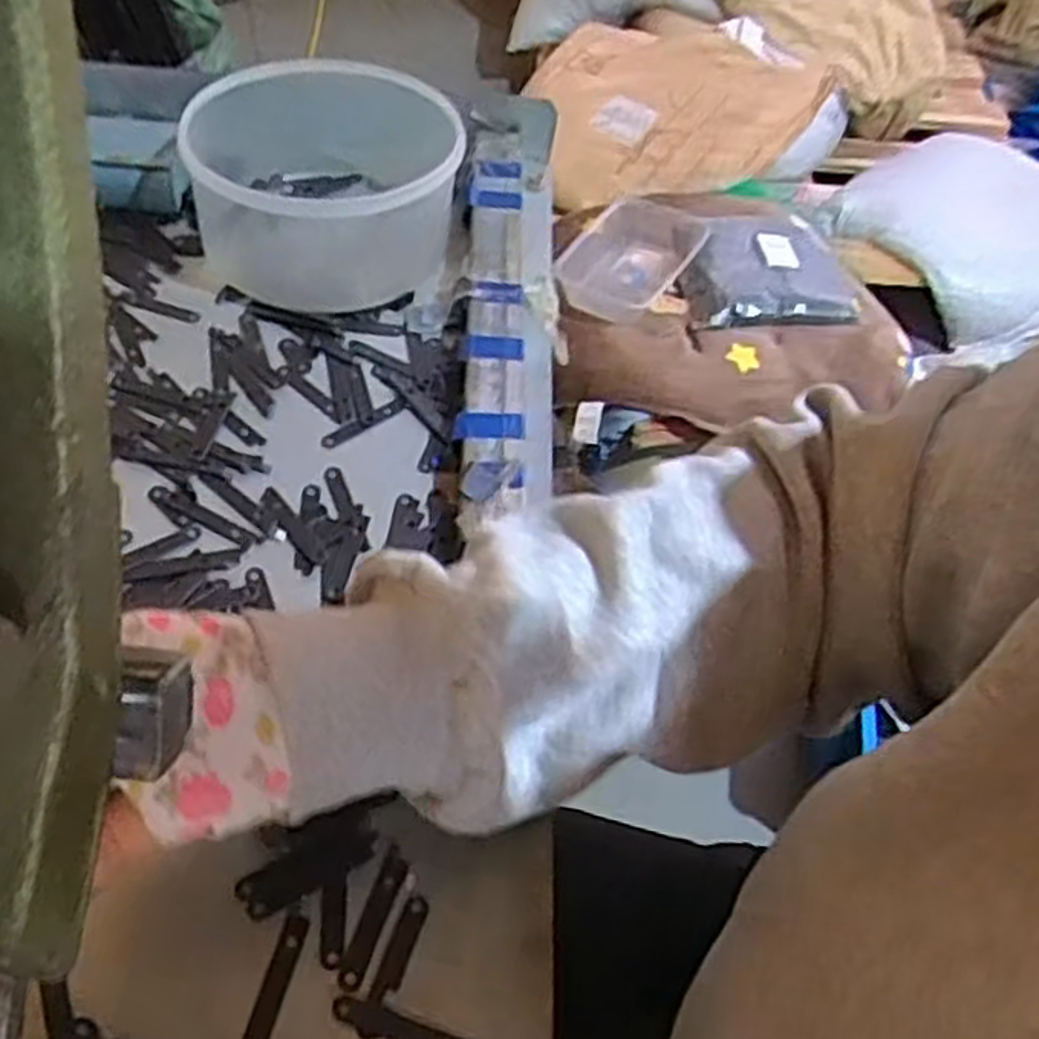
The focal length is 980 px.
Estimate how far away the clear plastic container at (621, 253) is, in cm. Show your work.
Endpoints: (668, 205), (576, 312)
Physical size ≈ 15.0 cm
Apparent size = √((668 - 576)² + (312 - 205)²) = 141 px
Depth = focal length × physical size / apparent size = 980 × 15.0 / 141 = 104.3 cm
